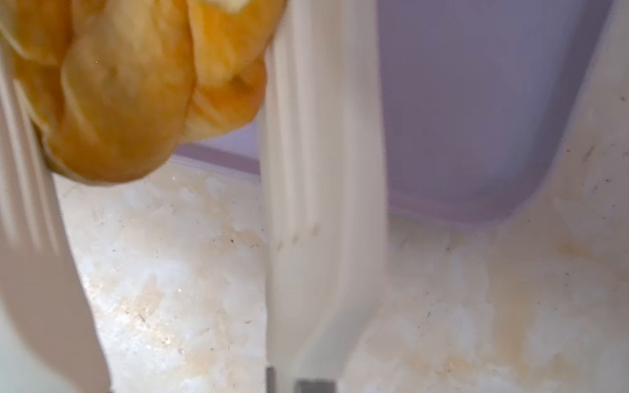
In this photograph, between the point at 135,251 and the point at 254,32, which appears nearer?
the point at 254,32

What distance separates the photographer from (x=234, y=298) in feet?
0.595

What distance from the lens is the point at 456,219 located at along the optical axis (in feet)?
0.658

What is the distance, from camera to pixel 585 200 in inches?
8.91

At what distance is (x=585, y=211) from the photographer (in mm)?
227

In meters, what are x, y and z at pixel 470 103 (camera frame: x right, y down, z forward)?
(0.060, -0.034, 0.197)

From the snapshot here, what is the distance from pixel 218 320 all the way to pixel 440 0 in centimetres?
15.0

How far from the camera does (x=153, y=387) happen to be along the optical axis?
17.5 cm

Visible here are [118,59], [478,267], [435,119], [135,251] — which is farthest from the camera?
[478,267]

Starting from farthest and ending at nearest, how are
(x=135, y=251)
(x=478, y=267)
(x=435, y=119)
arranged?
(x=478, y=267)
(x=435, y=119)
(x=135, y=251)

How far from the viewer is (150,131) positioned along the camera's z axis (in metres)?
0.072

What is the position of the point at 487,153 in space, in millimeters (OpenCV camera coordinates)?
(69, -16, 203)

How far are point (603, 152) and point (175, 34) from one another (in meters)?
0.213

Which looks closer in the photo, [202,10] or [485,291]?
[202,10]

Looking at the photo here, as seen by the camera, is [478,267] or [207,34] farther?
[478,267]

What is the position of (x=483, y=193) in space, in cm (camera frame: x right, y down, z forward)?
(6.9, 0.0, 20.5)

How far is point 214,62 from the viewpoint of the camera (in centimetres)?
7.3

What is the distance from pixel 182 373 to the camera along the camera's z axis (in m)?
0.178

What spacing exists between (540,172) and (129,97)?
0.182m

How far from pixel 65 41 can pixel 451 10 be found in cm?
16.0

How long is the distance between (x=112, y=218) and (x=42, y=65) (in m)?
0.111

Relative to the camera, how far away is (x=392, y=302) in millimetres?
205

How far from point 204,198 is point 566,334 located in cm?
18.8
